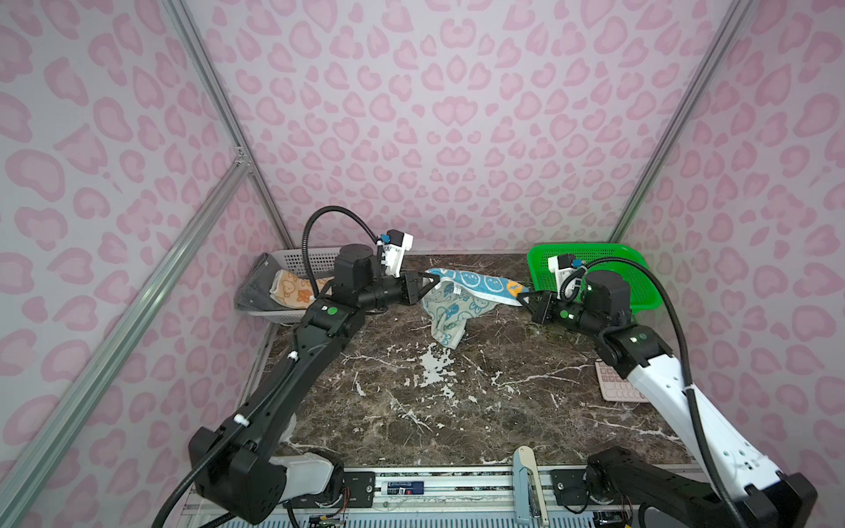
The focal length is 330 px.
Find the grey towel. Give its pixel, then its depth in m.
(254, 293), 0.948 m
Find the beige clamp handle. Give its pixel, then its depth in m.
(527, 457), 0.764 m
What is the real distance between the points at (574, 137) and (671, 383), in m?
0.728
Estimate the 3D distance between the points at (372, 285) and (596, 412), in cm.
68.0
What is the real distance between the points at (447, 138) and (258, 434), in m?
0.846
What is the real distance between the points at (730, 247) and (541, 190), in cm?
50.7
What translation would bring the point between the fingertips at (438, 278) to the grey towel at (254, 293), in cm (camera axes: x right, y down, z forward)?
-52.6, 4.0, 24.5
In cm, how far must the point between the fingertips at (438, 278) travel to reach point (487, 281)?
11.3
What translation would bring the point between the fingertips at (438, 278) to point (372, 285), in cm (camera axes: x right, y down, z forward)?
-12.1, 1.4, -9.6
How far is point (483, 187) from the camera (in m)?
1.064
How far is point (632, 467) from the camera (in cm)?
59.9
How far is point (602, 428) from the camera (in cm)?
83.6
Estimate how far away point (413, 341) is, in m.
0.996
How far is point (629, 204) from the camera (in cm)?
109.0
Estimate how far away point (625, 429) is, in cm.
83.1
